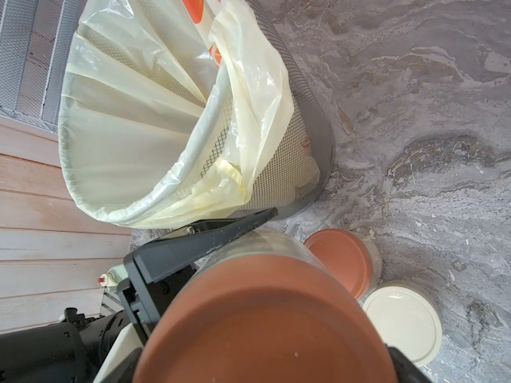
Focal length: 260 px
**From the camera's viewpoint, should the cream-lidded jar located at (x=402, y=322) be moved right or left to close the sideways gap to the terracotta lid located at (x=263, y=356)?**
left

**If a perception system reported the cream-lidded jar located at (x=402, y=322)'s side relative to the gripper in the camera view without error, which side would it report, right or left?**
right

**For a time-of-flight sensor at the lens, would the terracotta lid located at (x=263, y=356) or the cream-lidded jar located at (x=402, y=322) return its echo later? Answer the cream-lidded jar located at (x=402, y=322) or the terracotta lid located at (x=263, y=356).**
the cream-lidded jar

